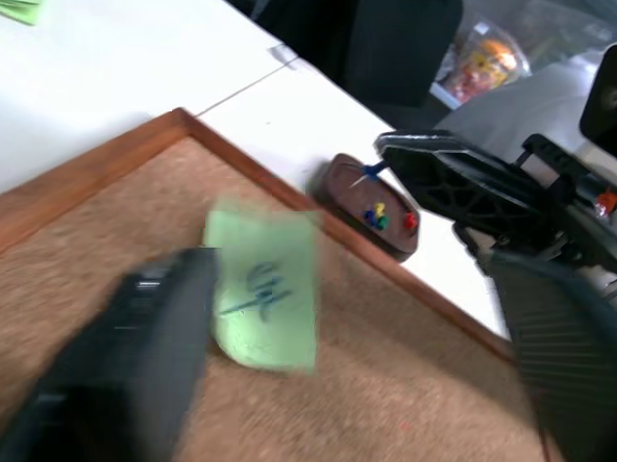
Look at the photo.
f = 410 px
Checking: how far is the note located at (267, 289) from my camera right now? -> Maybe 187 mm.
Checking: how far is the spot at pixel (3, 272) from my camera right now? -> Maybe 131 mm.
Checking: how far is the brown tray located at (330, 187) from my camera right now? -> Maybe 292 mm.
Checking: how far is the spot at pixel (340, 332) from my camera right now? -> Maybe 198 mm.
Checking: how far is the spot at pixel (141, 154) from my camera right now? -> Maybe 203 mm.
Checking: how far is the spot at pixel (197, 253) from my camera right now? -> Maybe 92 mm.
